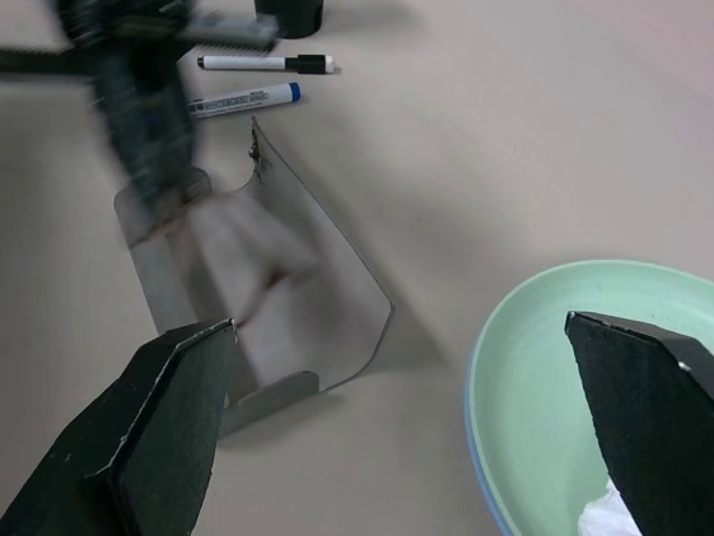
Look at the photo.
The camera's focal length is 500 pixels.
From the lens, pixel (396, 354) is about 246 millimeters away.
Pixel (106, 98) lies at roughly 201 millimeters from the camera.
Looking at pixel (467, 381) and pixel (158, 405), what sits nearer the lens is pixel (158, 405).
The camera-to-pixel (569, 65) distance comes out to 428 millimeters.
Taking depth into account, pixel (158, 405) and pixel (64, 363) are 199 millimeters apart.
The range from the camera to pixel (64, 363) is 230 millimeters.
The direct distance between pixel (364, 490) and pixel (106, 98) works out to 193 millimeters.
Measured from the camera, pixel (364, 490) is 207 millimeters away.
